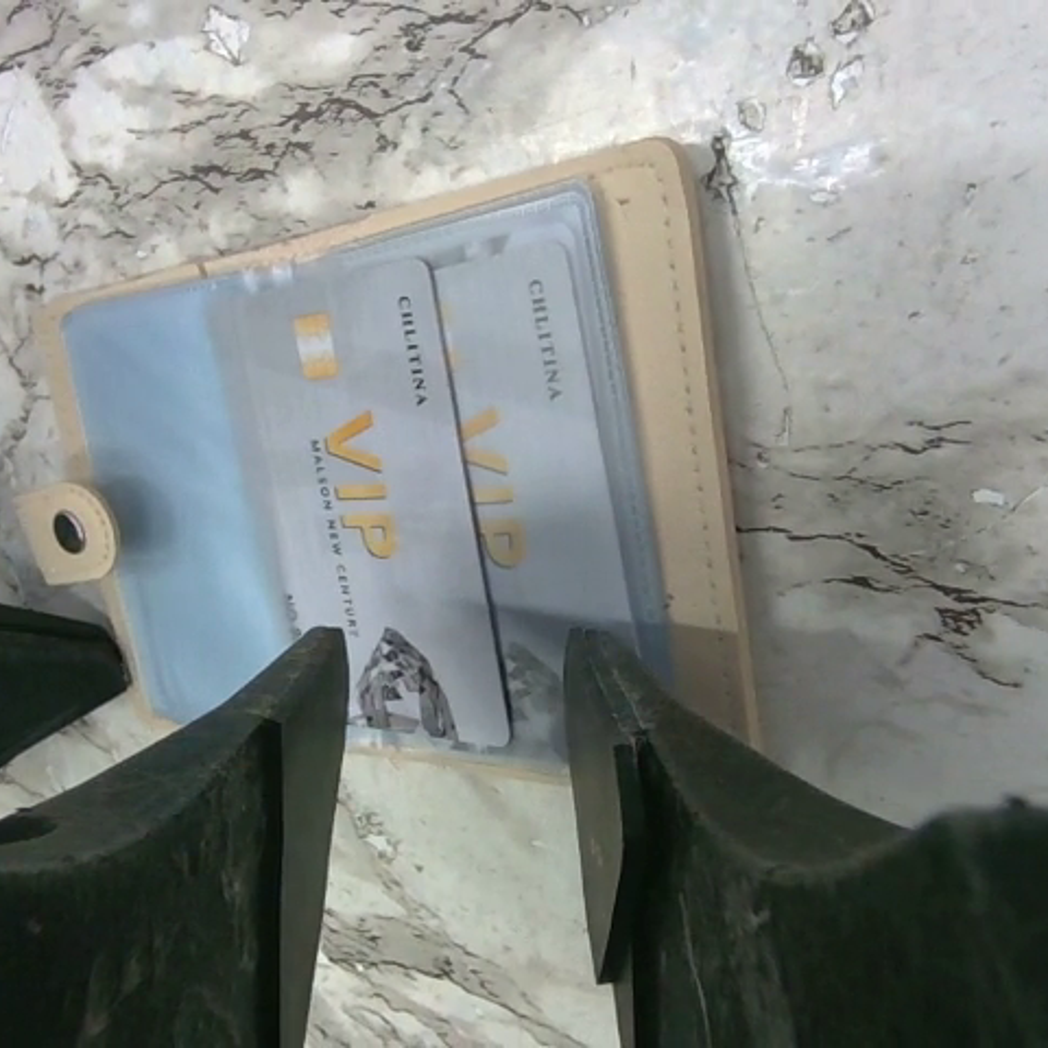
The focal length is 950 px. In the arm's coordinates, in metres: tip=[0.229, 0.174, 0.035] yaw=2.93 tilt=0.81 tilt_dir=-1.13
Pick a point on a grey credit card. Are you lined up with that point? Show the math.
Grey credit card: at (330, 343)
Where the gripper would land if lowered straight down: (518, 613)
Offset right in the picture ≈ -0.039 m
Offset up in the picture ≈ 0.045 m
Picture right, in the arm's axes = (cos(yaw), sin(yaw)) = (cos(2.93), sin(2.93)) = (-0.978, 0.210)
Picture up, in the arm's axes = (-sin(yaw), cos(yaw)) = (-0.210, -0.978)
Move = offset right × picture right + offset up × picture up = -0.039 × (-0.978, 0.210) + 0.045 × (-0.210, -0.978) = (0.029, -0.052) m
Goal = tip + move = (0.229, 0.174) + (0.029, -0.052) = (0.258, 0.122) m
Length of the move = √(0.029² + (-0.052)²) = 0.060 m
Lined up (within 0.02 m)? 0.060 ≥ 0.02, so no
